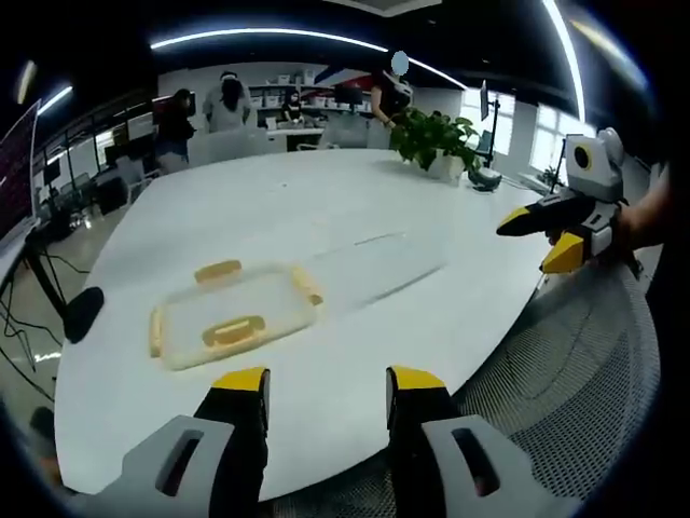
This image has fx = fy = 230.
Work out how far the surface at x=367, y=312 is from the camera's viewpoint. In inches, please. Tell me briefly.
Somewhere near 9.7 inches.
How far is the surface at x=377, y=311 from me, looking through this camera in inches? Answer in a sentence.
That's 9.8 inches.
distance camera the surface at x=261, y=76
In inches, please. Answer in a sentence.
That's 146.3 inches.
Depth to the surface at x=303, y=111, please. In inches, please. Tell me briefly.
Maybe 180.4 inches.
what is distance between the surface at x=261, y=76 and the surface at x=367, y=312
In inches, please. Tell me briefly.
Close to 227.7 inches.
